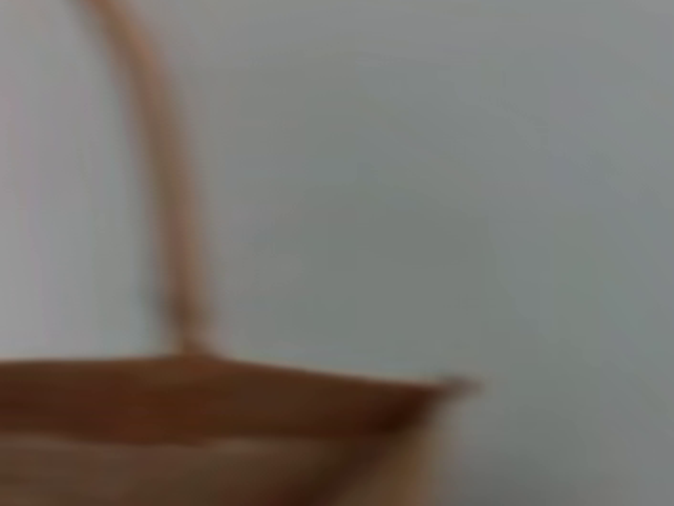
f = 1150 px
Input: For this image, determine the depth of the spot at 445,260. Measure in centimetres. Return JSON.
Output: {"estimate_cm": 45}
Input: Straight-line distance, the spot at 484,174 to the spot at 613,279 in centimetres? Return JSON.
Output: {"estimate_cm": 7}
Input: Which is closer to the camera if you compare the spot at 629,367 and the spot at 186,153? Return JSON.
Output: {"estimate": "spot at 629,367"}
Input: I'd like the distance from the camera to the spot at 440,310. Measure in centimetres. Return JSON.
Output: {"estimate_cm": 46}
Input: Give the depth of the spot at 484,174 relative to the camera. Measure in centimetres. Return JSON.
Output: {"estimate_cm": 43}
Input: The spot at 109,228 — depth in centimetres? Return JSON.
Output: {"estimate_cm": 60}
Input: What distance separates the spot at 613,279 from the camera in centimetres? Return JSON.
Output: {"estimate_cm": 40}
